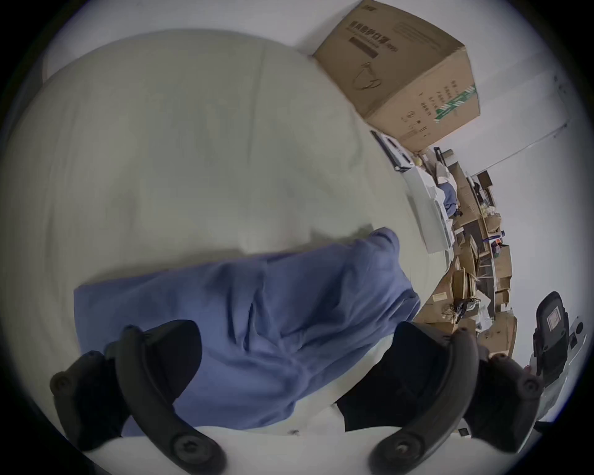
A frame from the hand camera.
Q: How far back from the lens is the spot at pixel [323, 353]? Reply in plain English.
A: From the lens, the spot at pixel [323, 353] is about 17.1 cm away.
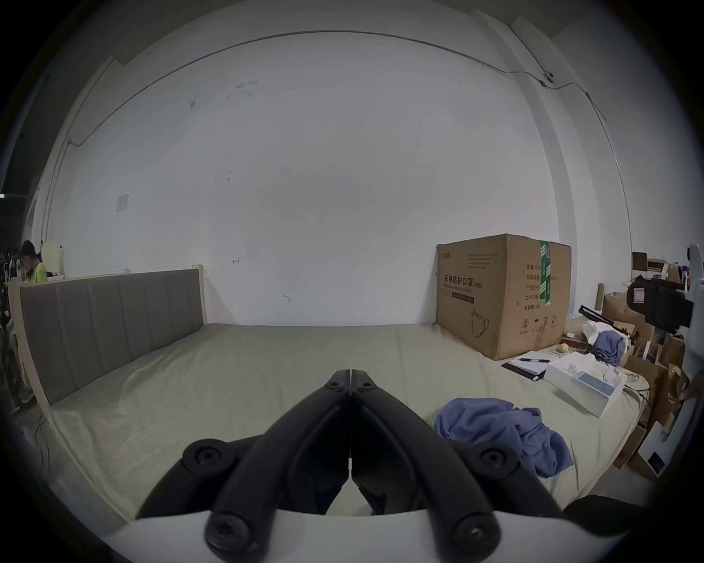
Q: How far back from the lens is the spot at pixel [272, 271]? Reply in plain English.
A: From the lens, the spot at pixel [272, 271] is about 118.6 cm away.
